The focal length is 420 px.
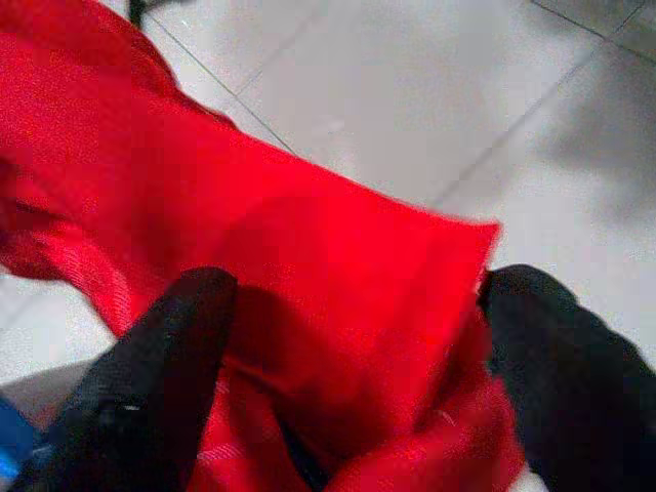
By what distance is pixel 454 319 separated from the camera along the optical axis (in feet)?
0.281

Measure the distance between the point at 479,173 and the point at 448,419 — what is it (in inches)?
29.77

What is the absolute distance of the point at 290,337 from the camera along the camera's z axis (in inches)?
3.89

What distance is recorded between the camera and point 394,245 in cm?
10.0

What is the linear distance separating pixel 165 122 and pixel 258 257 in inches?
1.51

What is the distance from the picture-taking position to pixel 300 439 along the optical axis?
9.9 cm

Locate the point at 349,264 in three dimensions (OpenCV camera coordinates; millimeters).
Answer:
(5, 5, 101)

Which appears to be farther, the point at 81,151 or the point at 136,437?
the point at 81,151

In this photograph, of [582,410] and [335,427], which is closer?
[582,410]

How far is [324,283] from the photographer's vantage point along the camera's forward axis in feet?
0.327

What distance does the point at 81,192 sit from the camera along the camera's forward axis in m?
0.090

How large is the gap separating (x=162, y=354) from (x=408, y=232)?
62mm

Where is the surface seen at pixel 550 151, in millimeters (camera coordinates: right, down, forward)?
(402, -168, 743)

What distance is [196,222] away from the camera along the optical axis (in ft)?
0.321

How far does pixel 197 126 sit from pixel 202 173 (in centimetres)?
1.2

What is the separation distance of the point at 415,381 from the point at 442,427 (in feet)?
0.033

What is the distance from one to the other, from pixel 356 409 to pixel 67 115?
0.299ft

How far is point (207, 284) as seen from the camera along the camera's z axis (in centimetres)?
8.0

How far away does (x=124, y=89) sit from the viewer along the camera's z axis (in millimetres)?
94

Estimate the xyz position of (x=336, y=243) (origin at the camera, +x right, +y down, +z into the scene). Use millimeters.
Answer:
(2, 0, 102)

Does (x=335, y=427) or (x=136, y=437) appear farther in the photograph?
(x=335, y=427)
